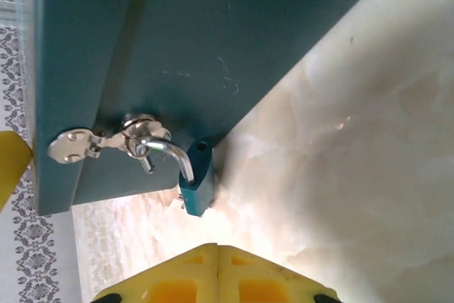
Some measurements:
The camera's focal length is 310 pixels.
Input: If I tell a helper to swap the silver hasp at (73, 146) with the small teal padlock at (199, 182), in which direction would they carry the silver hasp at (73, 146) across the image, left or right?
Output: right
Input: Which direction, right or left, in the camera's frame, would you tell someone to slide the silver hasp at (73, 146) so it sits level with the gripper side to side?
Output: right
